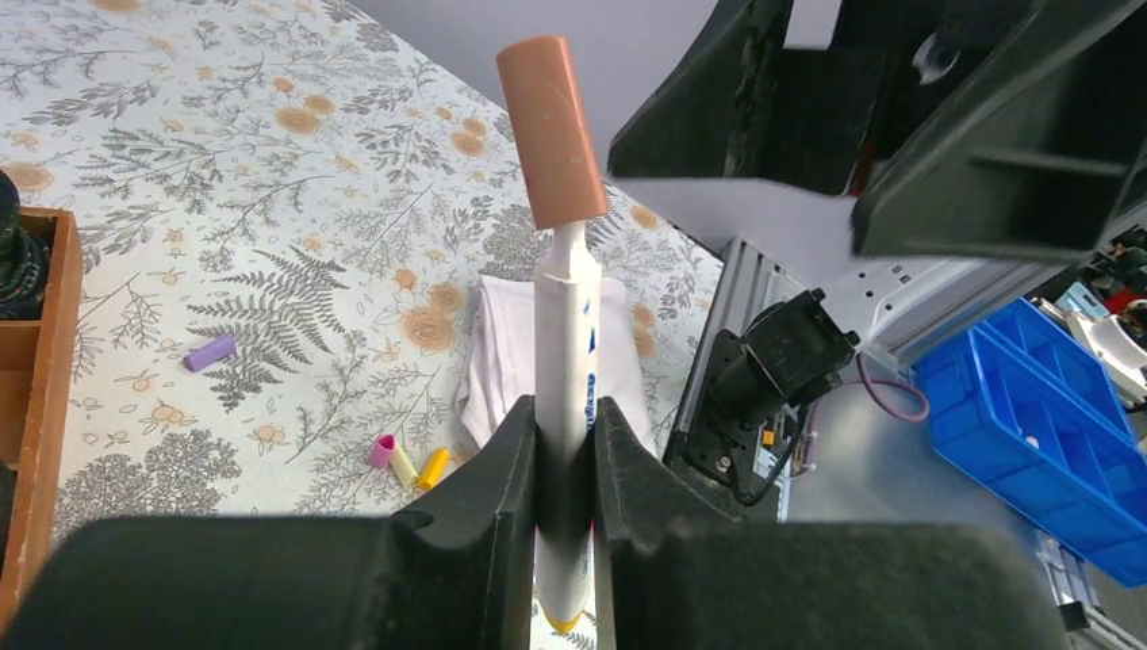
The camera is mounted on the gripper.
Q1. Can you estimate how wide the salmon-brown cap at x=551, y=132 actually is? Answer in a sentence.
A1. I'd say 0.012 m.

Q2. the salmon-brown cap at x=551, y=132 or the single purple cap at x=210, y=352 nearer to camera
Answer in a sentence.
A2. The salmon-brown cap is in front.

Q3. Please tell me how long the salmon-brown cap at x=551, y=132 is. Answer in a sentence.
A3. It measures roughly 0.030 m.

